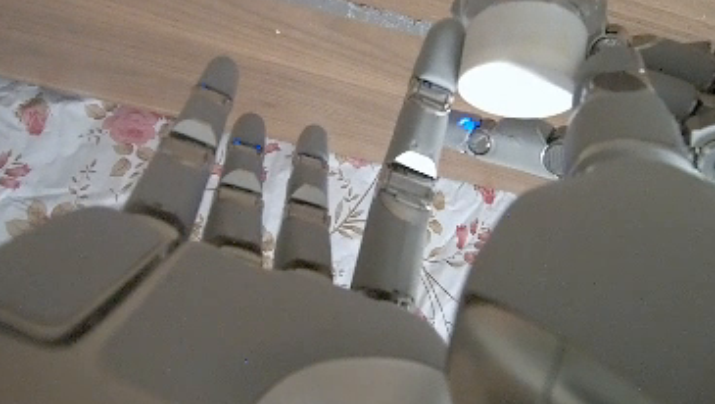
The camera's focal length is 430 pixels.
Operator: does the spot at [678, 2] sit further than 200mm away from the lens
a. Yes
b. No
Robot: a.
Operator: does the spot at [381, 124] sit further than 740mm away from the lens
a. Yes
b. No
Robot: b.
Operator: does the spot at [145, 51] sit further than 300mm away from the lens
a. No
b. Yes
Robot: b.
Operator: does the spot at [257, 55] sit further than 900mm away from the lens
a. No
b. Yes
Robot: a.
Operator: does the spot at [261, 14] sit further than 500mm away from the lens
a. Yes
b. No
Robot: b.
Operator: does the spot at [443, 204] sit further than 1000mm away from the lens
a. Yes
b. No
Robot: b.
